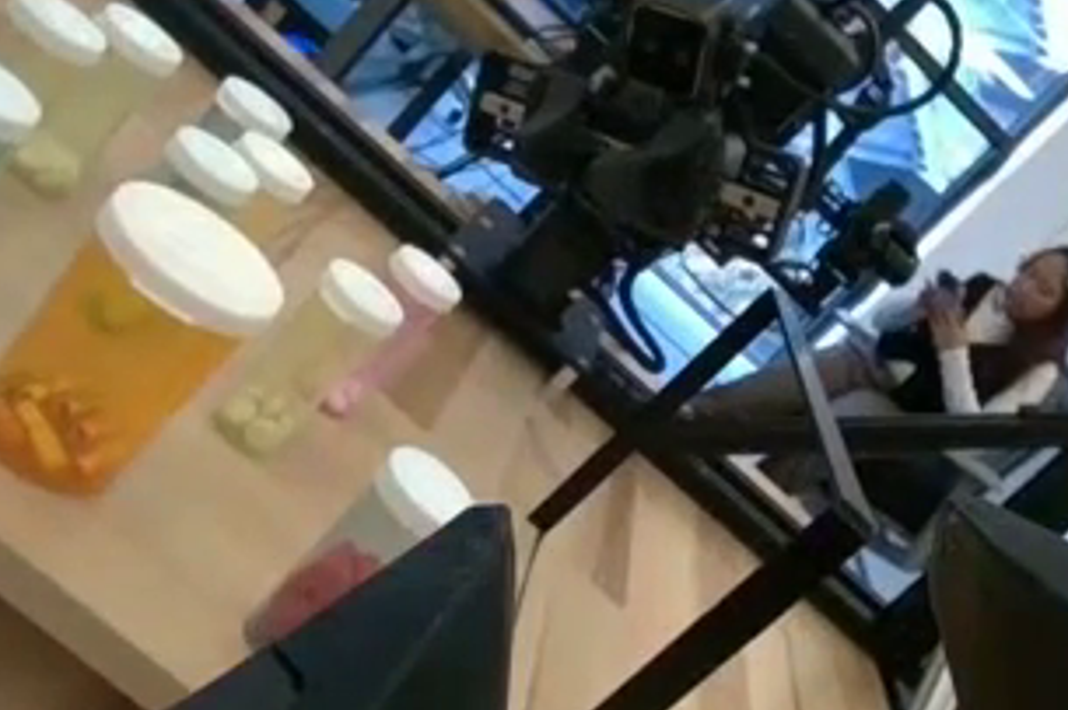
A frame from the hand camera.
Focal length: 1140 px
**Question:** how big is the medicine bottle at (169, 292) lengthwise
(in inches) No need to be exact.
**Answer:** 3 inches.

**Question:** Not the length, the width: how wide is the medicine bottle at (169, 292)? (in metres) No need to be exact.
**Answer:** 0.04 metres.

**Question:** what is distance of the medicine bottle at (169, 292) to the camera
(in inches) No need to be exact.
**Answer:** 10 inches.

